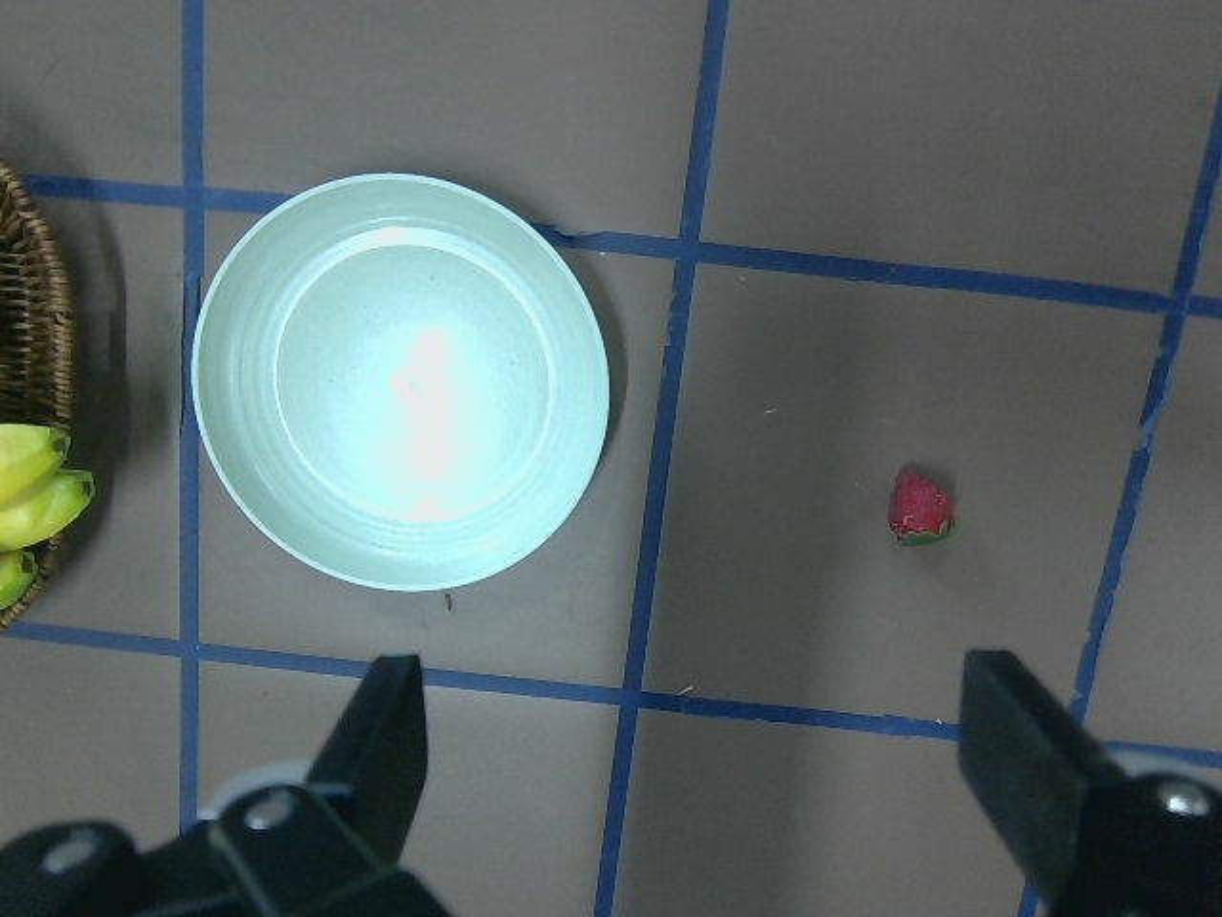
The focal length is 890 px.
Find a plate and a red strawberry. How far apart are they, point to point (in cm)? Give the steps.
Plate: at (401, 358), depth ≈ 43.8 cm
Red strawberry: at (923, 514), depth ≈ 42.8 cm
Offset across the image ≈ 26.4 cm
Depth offset = 43.8 − 42.8 = 1.0 cm
Straight-line distance = √(offset across the image² + depth offset²) = √(26.4² + 1.0²) = 26.4 cm
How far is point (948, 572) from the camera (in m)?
0.463
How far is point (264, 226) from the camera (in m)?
0.406
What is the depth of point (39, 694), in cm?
48.8
